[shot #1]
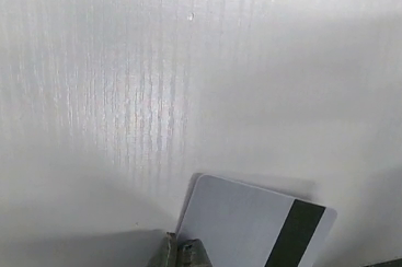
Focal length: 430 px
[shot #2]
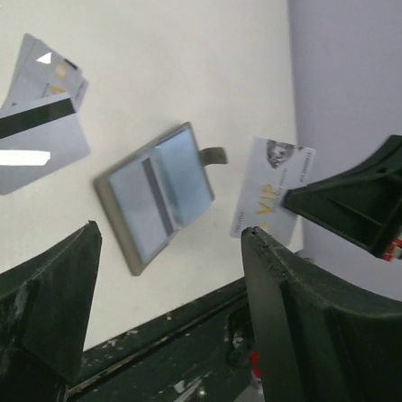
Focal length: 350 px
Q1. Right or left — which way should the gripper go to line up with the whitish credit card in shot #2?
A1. right

